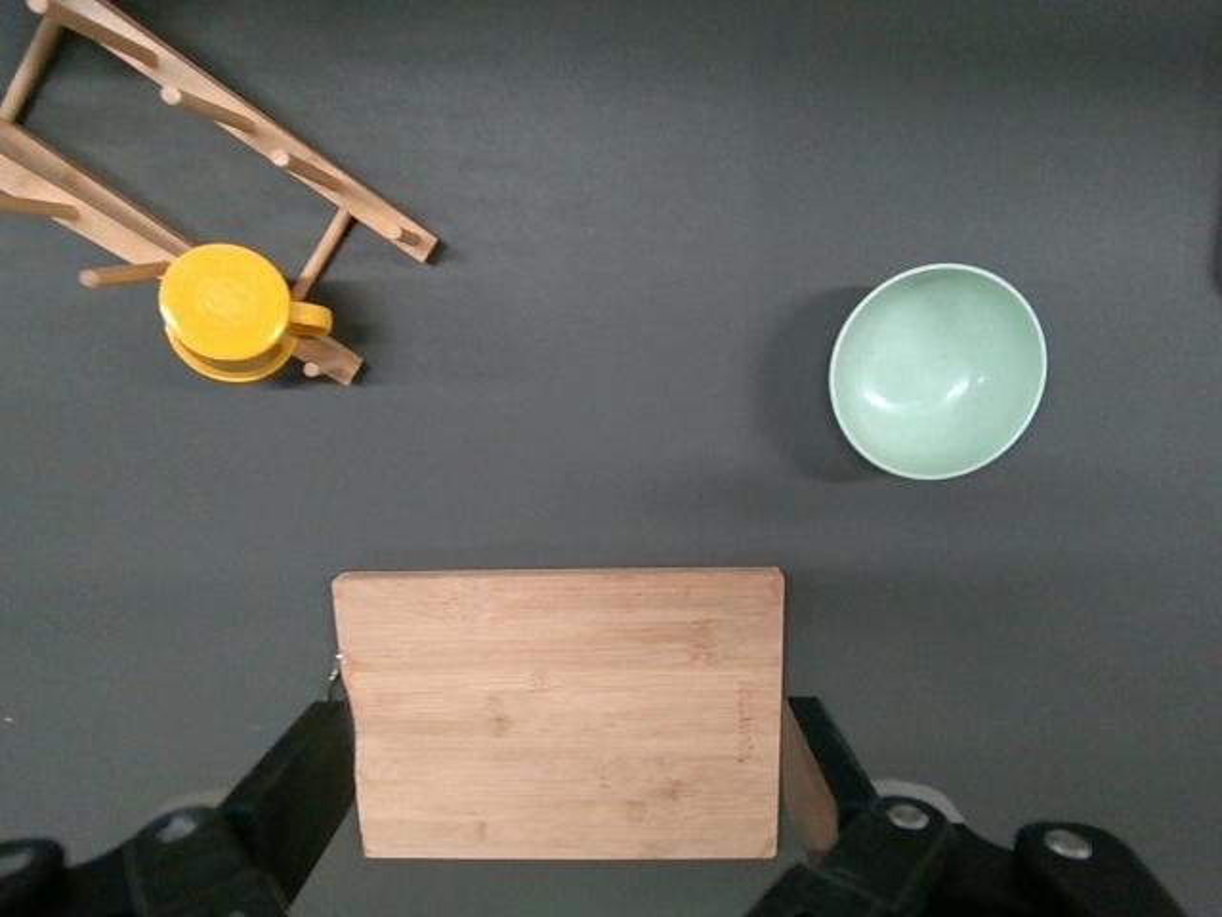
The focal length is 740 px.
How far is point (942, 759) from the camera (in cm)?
57.3
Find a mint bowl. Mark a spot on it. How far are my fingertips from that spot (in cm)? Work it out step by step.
Where the fingertips would meet: at (570, 746), depth ≈ 16.4 cm
Mint bowl: at (936, 369), depth ≈ 49.9 cm
Ahead = object depth - fingertip depth = 49.9 - 16.4 = 33.5 cm
Right of the fingertips ≈ 22.7 cm
Down from the fingertips ≈ -12.8 cm
Straight-line distance = √(ahead² + right² + down²) = √(33.5² + 22.7² + (-12.8)²) = 42.4 cm
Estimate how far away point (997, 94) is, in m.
0.478
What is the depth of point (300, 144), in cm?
45.9
